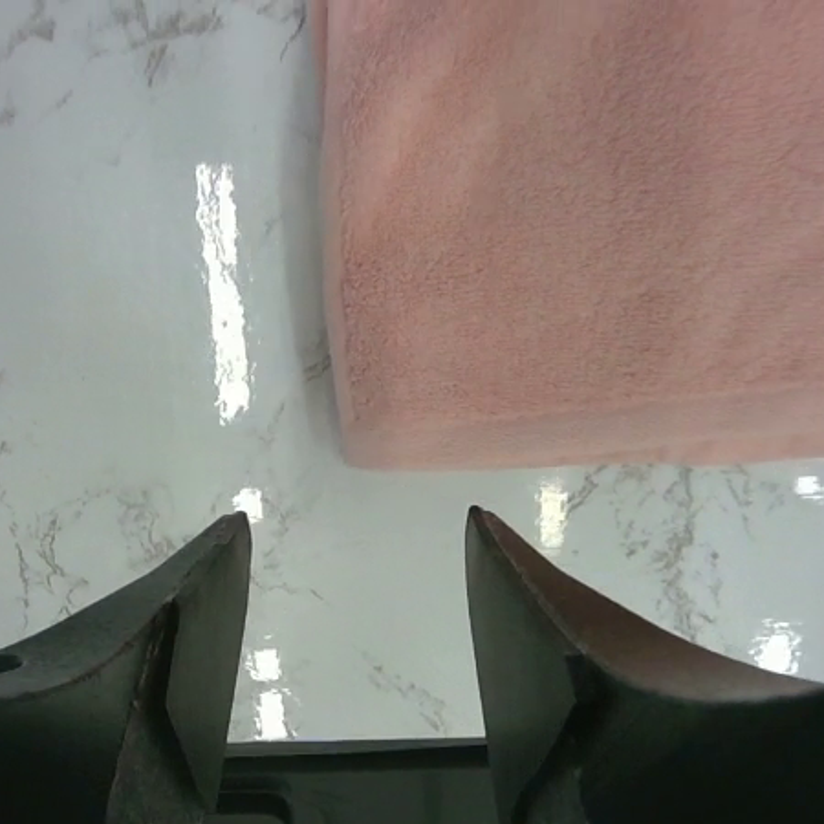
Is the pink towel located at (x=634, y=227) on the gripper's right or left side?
Right.
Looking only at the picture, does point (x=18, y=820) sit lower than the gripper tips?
Yes.
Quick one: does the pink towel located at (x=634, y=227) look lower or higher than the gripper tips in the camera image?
Higher.
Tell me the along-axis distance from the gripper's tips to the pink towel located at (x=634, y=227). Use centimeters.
9.3 cm.
